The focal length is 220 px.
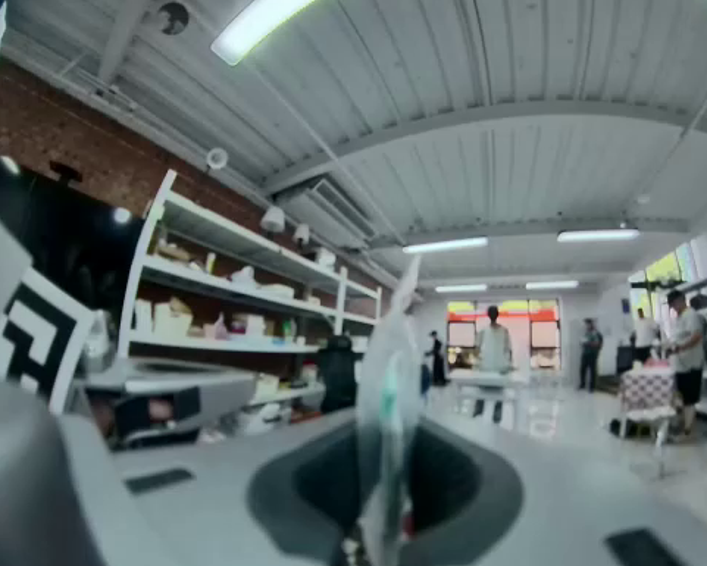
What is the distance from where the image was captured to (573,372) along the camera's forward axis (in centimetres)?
362.7

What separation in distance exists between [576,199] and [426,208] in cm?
207.0

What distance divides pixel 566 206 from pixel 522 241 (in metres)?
1.15

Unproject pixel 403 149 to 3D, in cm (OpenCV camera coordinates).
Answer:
(46.6, -136.7, 202.4)

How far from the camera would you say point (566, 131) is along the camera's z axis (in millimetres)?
1214

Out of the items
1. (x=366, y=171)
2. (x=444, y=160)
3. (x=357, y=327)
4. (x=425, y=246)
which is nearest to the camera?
(x=444, y=160)

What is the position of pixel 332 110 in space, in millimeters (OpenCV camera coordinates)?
(-227, -1515, 1712)

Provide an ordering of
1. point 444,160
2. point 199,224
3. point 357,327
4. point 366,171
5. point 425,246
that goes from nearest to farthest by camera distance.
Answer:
point 199,224
point 444,160
point 366,171
point 425,246
point 357,327

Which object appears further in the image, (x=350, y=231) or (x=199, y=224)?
(x=350, y=231)

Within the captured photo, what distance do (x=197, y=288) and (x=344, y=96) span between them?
6.860 ft

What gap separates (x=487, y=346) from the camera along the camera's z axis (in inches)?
97.75

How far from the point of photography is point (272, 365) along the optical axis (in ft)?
8.42

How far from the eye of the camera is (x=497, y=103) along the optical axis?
1261mm

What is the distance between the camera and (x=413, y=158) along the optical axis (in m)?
2.11

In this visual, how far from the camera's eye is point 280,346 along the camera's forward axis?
191.6 centimetres

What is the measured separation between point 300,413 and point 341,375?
0.65m

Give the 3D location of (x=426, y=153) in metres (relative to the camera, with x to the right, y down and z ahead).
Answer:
(0.710, -1.343, 2.012)

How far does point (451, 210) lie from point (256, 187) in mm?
2565

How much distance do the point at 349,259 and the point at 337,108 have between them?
265.6 centimetres

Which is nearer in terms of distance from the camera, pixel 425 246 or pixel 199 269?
pixel 199 269

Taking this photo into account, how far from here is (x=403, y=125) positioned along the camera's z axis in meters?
1.69

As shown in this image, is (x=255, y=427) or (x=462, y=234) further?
(x=462, y=234)

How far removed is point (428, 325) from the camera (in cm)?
618.9
